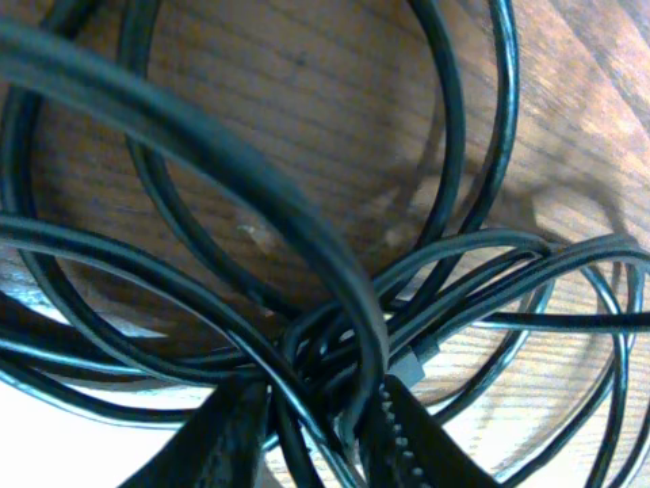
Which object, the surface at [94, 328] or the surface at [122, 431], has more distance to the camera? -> the surface at [122, 431]
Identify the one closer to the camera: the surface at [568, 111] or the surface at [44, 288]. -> the surface at [44, 288]
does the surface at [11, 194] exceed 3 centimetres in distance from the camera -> yes
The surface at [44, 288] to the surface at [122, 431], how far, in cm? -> 4.5 centimetres
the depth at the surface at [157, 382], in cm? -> 9.7 centimetres
